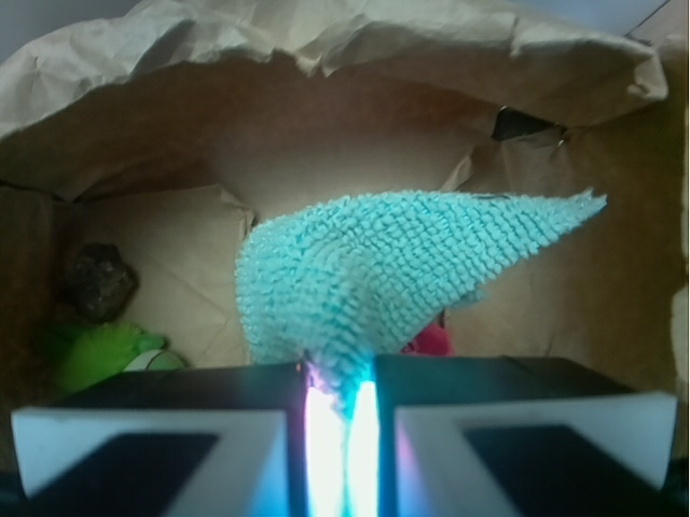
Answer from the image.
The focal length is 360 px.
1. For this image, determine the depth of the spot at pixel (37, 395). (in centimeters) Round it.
It's about 16 centimeters away.
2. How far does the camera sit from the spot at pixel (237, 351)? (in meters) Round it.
It's roughly 0.19 meters from the lens.
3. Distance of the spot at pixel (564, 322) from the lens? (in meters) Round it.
0.18 meters from the camera.
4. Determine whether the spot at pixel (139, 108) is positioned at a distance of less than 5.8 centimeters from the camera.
No
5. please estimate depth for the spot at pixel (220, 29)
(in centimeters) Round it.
The camera is 9 centimeters from the spot at pixel (220, 29).
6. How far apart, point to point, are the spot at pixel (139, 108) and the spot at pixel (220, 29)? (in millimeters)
Estimated: 69 millimeters.
